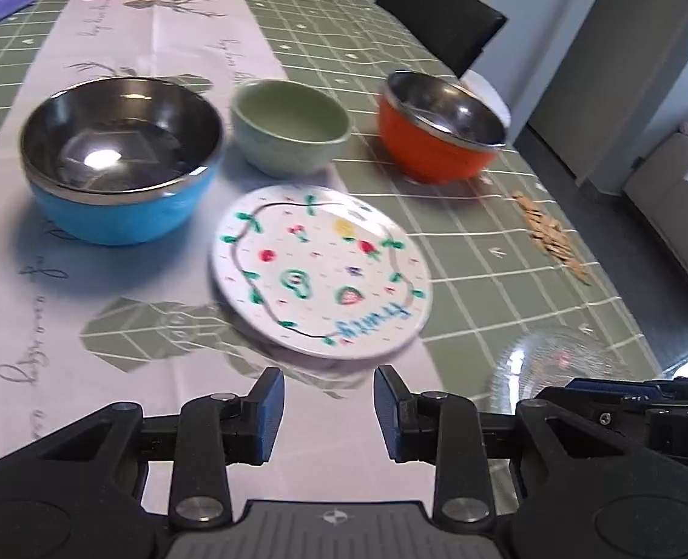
Can you tell me whether the blue steel-lined bowl seen at column 121, row 168 or the green ceramic bowl seen at column 291, row 125 is closer to the camera?
The blue steel-lined bowl.
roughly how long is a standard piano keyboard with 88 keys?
About 1.2 m
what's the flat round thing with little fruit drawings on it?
It's a plate.
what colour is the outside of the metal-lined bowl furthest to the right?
It's orange-red on the outside.
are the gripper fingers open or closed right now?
They're open, with a gap between them.
